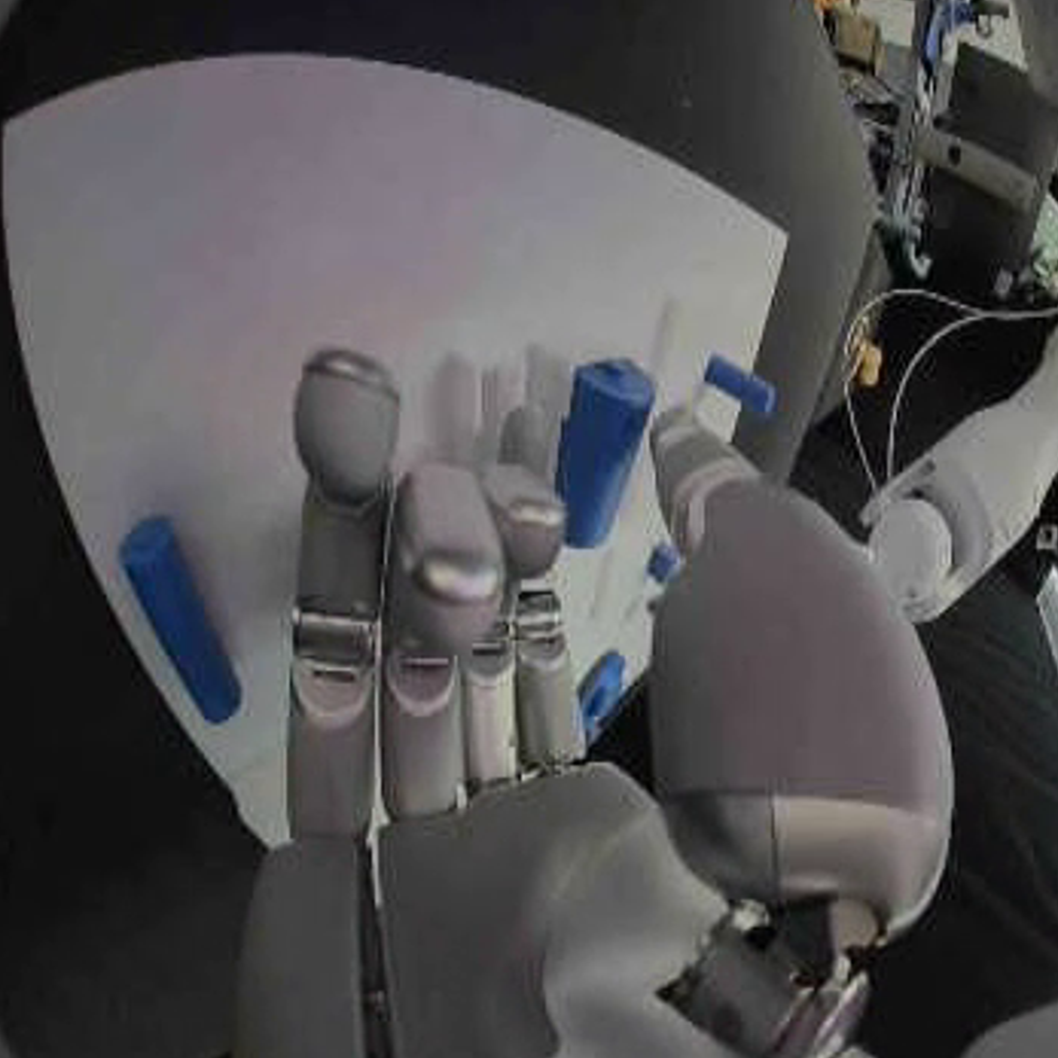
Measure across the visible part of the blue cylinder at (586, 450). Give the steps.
Actual size ≈ 2.9 cm
Edge pixels: (559, 445), (633, 461)
Apparent size = √((633 − 559)² + (461 − 445)²) = 76 px
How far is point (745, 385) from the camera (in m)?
0.220
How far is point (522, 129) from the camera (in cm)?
10.1
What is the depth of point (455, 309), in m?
0.115
